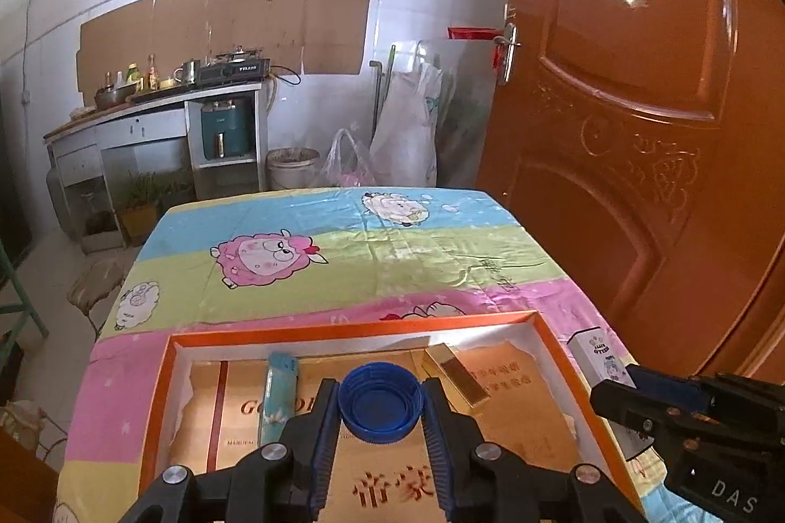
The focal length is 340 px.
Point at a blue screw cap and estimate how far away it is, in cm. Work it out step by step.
Location: (379, 402)
Endpoints: (381, 361), (381, 444)
Span in pixels = 444 - 361 = 83 px
Physical span ≈ 3.1 cm
Depth = focal length × physical span / span in pixels = 340 × 3.1 / 83 = 12.7 cm
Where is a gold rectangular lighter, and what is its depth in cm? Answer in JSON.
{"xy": [453, 375], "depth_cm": 22.6}
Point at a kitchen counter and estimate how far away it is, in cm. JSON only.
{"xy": [157, 112], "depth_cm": 103.1}
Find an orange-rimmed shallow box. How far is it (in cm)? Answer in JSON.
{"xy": [298, 334], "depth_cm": 23.4}
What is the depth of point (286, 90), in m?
1.498
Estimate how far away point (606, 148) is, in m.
0.494
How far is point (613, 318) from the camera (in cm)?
55.1
